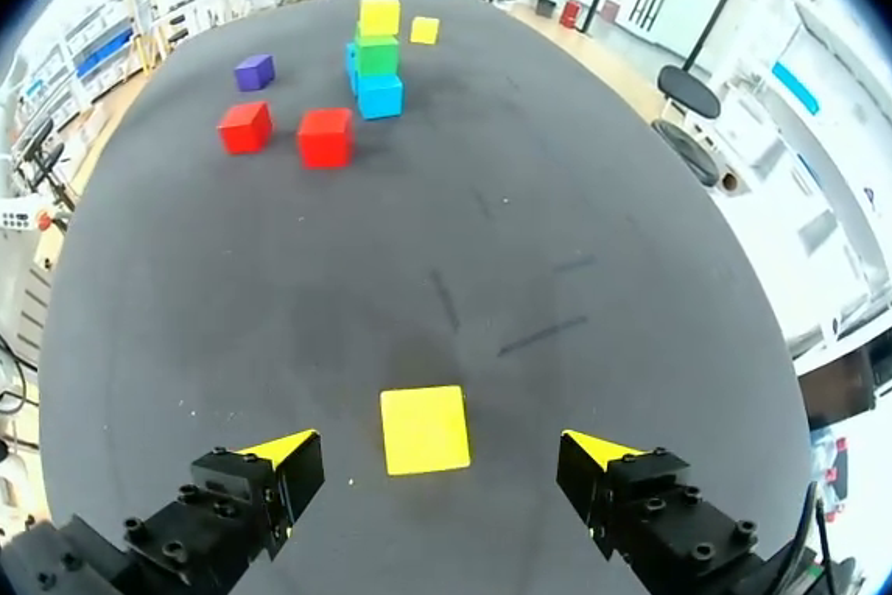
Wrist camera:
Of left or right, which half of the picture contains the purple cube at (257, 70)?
left
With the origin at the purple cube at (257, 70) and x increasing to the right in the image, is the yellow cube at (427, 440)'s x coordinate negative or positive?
positive
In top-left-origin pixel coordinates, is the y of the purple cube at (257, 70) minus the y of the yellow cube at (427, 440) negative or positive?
negative
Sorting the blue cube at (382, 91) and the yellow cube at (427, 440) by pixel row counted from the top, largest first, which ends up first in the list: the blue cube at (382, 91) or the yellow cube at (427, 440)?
the yellow cube
